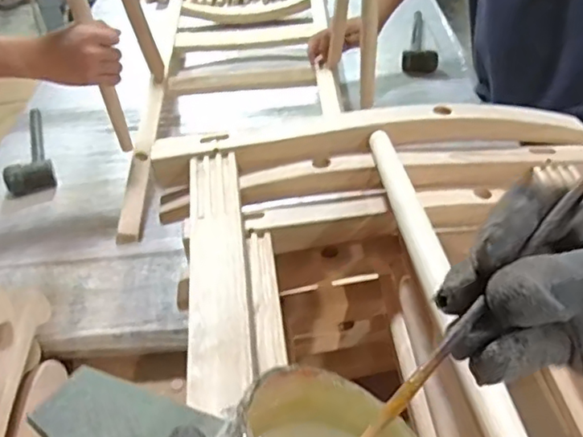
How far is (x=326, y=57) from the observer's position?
1.185m

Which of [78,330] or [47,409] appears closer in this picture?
[47,409]

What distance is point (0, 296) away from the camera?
71.3cm

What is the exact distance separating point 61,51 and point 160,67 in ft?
1.131

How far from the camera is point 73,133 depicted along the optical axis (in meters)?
1.255

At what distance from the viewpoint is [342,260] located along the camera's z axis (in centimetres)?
60.6

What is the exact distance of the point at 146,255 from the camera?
92.2cm

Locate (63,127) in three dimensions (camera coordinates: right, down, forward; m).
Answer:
(-0.484, -0.194, 1.281)

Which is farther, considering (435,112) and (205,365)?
(435,112)

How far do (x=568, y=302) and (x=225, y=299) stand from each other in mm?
285

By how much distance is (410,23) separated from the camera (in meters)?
1.641

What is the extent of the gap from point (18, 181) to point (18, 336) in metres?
0.438

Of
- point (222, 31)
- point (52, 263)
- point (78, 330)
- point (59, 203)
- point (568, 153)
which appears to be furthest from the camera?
point (222, 31)

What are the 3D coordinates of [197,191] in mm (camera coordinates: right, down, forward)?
(-87, -25, 550)

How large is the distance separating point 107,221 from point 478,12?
79.0 centimetres

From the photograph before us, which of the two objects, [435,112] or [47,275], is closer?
[435,112]

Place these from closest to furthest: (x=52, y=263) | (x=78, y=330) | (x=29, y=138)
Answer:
(x=78, y=330)
(x=52, y=263)
(x=29, y=138)

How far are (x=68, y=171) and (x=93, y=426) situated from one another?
98.5 centimetres

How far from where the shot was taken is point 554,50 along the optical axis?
1012 mm

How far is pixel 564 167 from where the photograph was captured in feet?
1.909

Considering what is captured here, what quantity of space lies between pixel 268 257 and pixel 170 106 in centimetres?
83.5

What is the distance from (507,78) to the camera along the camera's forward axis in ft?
3.535

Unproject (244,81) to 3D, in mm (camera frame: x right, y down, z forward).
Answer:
(-100, -290, 1252)
